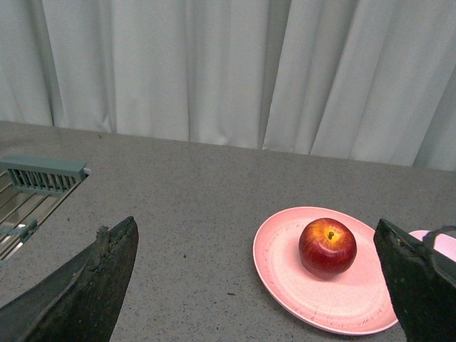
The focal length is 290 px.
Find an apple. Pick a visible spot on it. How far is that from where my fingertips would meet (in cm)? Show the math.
Where the fingertips would meet: at (256, 227), depth: about 10.2 cm
Apple: at (328, 249), depth: about 38.6 cm
Ahead = object depth - fingertip depth = 38.6 - 10.2 = 28.4 cm
Right of the fingertips: about 12.7 cm
Down from the fingertips: about 8.3 cm
Distance = sqrt(ahead^2 + right^2 + down^2) = sqrt(28.4^2 + 12.7^2 + 8.3^2) = 32.2 cm
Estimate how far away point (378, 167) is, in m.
0.73
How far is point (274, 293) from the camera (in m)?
0.39
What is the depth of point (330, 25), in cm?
59.3
